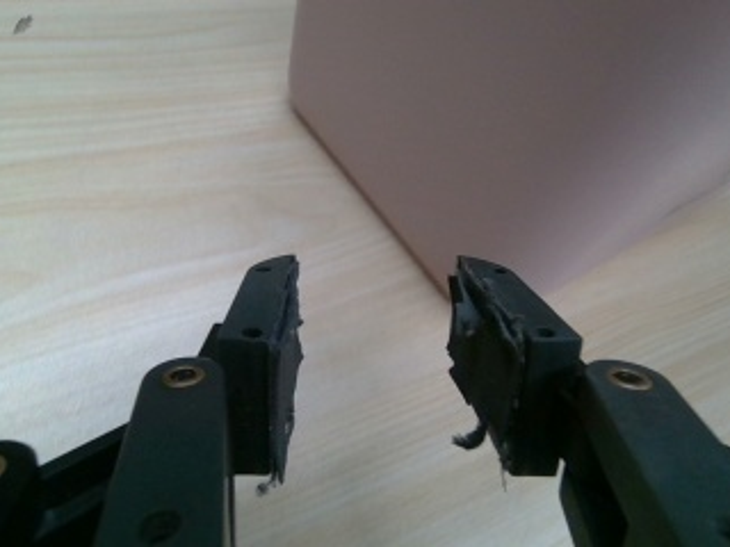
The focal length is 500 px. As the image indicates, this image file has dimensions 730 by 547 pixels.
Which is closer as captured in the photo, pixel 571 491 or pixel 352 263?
pixel 571 491

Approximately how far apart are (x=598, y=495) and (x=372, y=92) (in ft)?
0.473

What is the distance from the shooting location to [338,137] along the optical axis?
0.200m

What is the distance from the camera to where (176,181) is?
0.607 feet

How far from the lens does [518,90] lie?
0.428 feet

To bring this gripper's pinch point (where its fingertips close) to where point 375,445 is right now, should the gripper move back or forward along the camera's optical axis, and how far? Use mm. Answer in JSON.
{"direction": "forward", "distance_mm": 32}

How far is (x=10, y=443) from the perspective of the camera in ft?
0.189

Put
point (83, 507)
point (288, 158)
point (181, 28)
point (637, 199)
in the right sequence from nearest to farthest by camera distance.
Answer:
point (83, 507)
point (637, 199)
point (288, 158)
point (181, 28)

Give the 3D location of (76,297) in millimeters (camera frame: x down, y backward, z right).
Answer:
(7, -148, -90)

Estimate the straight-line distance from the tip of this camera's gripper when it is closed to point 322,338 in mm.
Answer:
52

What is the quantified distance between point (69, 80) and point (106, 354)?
13.3 cm

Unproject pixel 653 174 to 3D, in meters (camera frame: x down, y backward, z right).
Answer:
(-0.025, -0.127, 0.071)

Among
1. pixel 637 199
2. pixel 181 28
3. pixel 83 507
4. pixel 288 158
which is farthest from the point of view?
pixel 181 28

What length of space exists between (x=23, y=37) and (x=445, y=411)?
9.41 inches

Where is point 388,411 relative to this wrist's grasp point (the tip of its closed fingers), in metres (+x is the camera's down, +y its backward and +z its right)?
(0.035, -0.039, 0.005)

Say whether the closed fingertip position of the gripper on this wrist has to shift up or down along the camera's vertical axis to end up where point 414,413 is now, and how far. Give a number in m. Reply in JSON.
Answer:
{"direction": "down", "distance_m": 0.036}

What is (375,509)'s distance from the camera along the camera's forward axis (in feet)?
0.443

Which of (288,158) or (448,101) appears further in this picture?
(288,158)

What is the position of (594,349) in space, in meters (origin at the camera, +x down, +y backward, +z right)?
(0.029, -0.189, 0.085)

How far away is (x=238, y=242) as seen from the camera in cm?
17.6

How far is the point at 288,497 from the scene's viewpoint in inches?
5.16

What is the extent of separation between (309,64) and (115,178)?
8.8 cm

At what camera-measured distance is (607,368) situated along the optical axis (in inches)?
2.97

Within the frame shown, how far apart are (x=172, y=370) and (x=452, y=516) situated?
10.2cm

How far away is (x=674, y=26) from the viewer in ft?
0.328

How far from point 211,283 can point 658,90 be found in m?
0.133

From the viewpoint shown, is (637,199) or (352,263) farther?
(352,263)
